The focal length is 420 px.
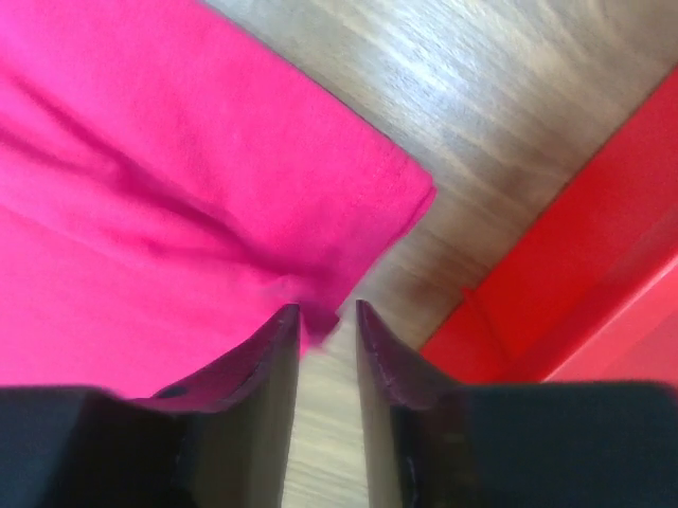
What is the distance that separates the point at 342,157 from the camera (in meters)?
0.16

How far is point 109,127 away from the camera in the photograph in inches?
6.06

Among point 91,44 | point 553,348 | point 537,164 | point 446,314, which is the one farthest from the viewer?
point 446,314

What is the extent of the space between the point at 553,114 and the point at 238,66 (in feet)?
0.38

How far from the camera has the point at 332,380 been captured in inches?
8.56

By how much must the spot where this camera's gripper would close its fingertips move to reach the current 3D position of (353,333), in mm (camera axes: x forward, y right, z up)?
(54, 11, -18)

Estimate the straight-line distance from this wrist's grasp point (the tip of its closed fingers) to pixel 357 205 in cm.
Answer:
4.4

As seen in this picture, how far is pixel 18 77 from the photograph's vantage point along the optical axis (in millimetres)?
143

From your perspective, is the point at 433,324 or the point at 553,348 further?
the point at 433,324

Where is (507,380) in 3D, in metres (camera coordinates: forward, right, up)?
(0.122, 0.049, -0.036)

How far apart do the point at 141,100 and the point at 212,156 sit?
1.21 inches

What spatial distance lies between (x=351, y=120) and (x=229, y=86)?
4.5 centimetres

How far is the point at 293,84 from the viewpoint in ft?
0.48

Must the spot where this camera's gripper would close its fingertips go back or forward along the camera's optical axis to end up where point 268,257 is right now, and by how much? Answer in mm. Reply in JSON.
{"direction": "forward", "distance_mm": 28}

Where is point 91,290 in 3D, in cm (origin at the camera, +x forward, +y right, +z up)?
(18.7, -11.3, -1.5)

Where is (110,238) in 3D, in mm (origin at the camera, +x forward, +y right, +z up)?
(169, -94, 8)

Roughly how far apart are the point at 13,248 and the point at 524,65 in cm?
21.7

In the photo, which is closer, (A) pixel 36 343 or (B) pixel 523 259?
(B) pixel 523 259

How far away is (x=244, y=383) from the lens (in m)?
0.08

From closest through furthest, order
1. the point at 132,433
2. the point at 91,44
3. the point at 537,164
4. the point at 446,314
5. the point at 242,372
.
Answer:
the point at 132,433 < the point at 242,372 < the point at 91,44 < the point at 537,164 < the point at 446,314

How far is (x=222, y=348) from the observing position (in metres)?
0.20

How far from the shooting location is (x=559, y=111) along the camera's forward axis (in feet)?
0.51

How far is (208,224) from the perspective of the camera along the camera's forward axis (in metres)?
0.17

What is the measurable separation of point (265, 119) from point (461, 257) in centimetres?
10.0

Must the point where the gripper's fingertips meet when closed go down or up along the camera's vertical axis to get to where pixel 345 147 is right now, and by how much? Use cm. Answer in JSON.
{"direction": "up", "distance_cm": 6.0}

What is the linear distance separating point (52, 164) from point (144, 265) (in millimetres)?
50
